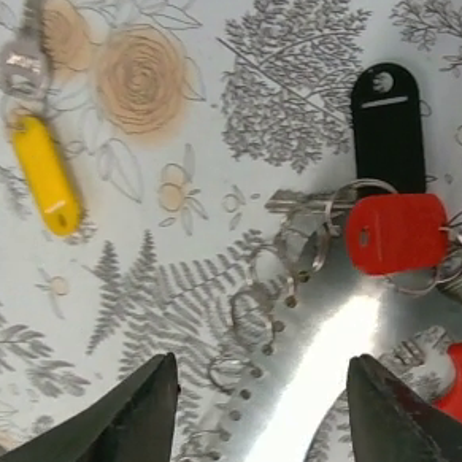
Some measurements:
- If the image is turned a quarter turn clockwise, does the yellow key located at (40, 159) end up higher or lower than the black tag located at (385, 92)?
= higher
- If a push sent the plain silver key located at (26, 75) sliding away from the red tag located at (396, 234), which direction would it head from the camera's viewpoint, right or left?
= left
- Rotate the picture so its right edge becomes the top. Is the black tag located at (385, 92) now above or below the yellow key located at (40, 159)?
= above
